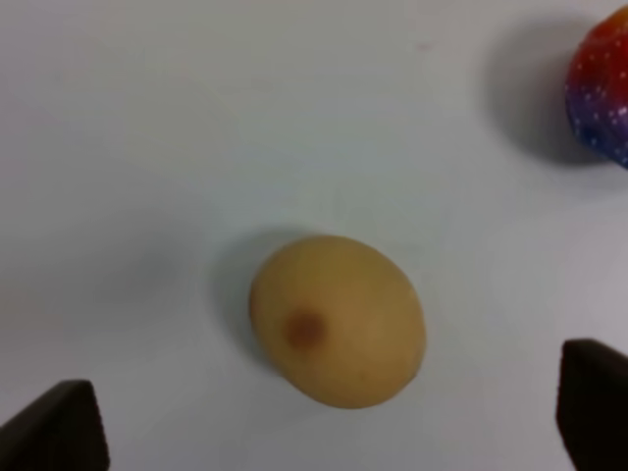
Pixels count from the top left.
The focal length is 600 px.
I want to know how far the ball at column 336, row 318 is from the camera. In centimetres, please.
23.3 cm.

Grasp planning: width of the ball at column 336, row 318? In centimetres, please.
7.8 cm.

